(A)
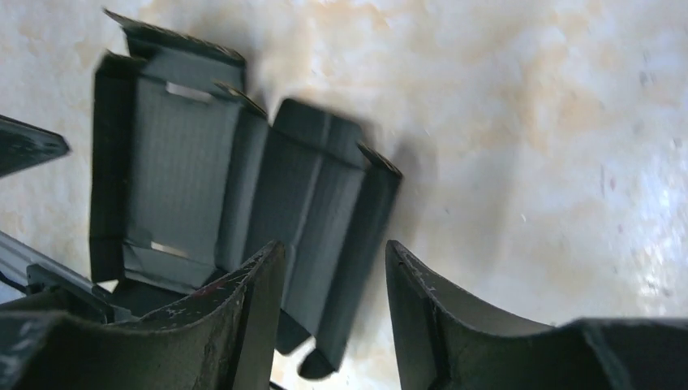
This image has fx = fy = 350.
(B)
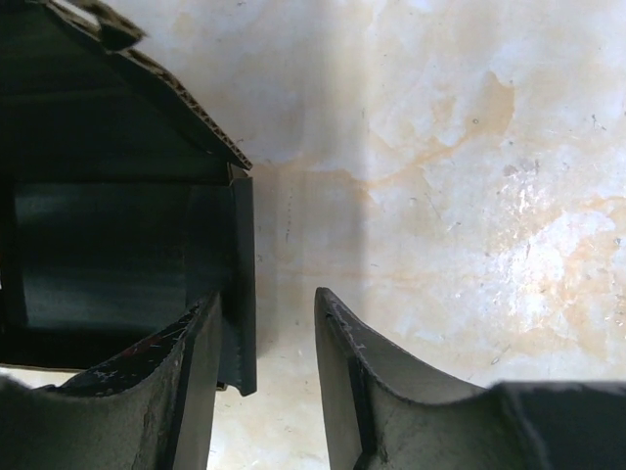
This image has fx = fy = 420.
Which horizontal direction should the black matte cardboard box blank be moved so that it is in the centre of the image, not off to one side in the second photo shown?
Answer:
right
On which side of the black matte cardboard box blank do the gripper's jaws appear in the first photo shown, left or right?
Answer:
right
